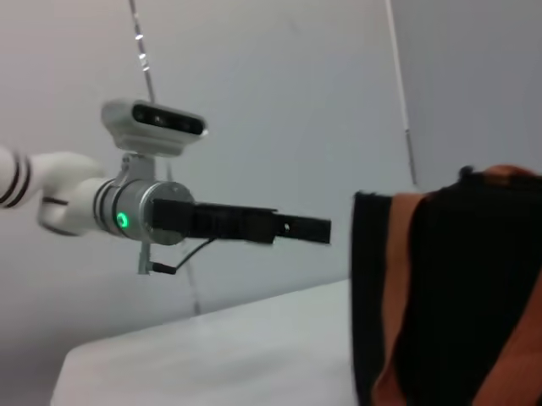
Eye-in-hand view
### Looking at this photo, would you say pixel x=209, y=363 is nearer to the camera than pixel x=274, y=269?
yes

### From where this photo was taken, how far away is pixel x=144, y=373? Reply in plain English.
The distance from the camera to pixel x=144, y=373 comes out to 611 millimeters.

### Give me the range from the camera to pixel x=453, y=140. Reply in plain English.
The distance from the camera to pixel x=453, y=140 comes out to 766 millimeters.

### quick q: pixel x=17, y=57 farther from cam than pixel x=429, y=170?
no

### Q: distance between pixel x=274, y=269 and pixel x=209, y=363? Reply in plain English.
Between pixel x=274, y=269 and pixel x=209, y=363, the distance is 256 millimeters.

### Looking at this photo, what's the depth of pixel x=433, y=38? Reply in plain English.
Measured from the camera, pixel x=433, y=38 is 769 millimeters away.

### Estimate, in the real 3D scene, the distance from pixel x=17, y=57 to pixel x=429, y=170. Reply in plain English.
Measured point to point, pixel x=17, y=57 and pixel x=429, y=170 are 646 millimeters apart.

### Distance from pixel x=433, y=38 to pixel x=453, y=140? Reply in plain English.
The distance from pixel x=453, y=140 to pixel x=433, y=38 is 156 millimeters.

